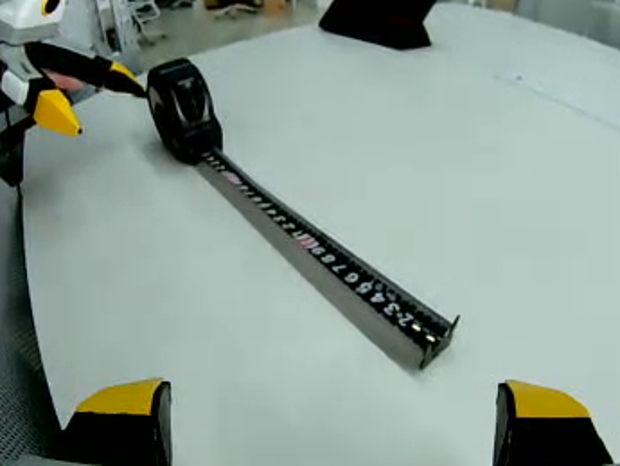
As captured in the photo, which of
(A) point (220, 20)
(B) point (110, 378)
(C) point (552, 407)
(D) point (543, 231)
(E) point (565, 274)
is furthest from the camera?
(A) point (220, 20)

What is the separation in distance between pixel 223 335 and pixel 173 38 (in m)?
4.099

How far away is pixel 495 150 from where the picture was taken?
0.980 ft

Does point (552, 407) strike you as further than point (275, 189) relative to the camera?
No

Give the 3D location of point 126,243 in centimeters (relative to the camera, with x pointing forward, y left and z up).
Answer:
(25.8, 13.5, -1.0)

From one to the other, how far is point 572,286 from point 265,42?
633 mm

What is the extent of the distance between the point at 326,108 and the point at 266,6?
4.354 m

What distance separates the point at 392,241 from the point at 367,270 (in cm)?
3.6

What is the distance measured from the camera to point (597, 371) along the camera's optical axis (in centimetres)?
15.0

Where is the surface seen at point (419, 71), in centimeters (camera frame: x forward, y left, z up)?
(45.8, -14.5, 21.4)

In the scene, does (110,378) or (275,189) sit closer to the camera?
(110,378)

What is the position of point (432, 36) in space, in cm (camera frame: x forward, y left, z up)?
(59.2, -21.7, 34.9)

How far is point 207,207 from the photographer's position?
11.02 inches

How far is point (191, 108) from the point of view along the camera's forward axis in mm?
308

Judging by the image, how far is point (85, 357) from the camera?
0.185 meters

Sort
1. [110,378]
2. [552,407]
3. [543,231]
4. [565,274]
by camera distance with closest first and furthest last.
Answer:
1. [552,407]
2. [110,378]
3. [565,274]
4. [543,231]

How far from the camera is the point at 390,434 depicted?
150 mm

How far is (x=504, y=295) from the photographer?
0.196 metres

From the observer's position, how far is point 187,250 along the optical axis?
0.245 meters

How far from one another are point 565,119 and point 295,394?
1.259 ft

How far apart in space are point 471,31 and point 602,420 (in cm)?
71.5

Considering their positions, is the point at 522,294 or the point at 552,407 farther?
the point at 522,294

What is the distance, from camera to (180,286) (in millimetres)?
222
